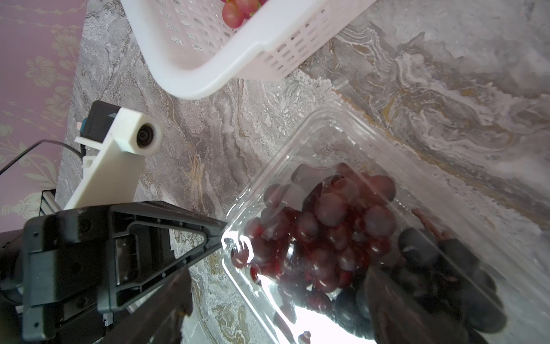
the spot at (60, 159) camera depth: 438 mm
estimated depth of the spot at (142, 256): 142 mm
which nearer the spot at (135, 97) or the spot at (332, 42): the spot at (332, 42)
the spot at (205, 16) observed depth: 160 mm
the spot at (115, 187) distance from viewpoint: 153 mm
